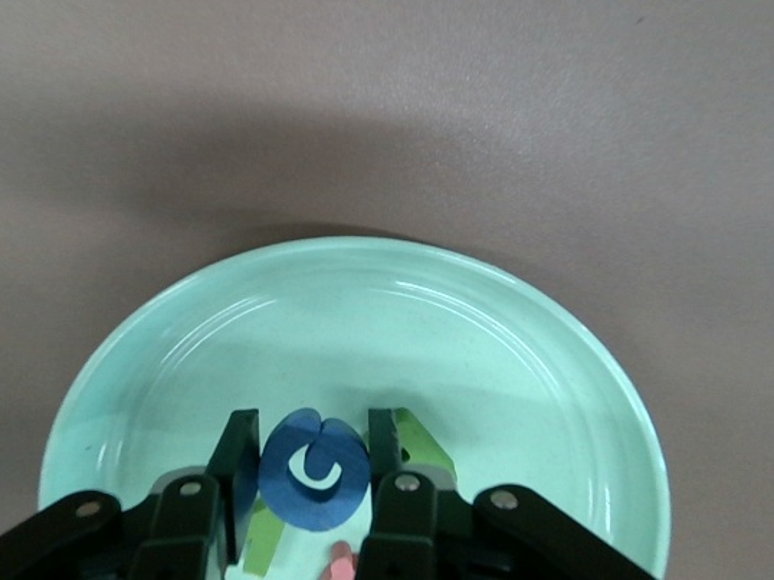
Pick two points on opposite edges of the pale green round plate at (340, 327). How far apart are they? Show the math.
True size: about 16.9 cm
Opposite edges: (91, 358), (651, 422)
Size in pixels = sqrt((651 - 91)^2 + (422 - 358)^2) = 564 px
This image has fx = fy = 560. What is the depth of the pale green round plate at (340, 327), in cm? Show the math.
Depth = focal length * true size / size in pixels = 560 * 16.9 / 564 = 16.8 cm
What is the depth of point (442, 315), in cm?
18.4
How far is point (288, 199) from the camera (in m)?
0.182
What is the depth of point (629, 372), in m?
0.191
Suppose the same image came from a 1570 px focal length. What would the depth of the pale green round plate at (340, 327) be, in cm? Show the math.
Depth = focal length * true size / size in pixels = 1570 * 16.9 / 564 = 47.0 cm
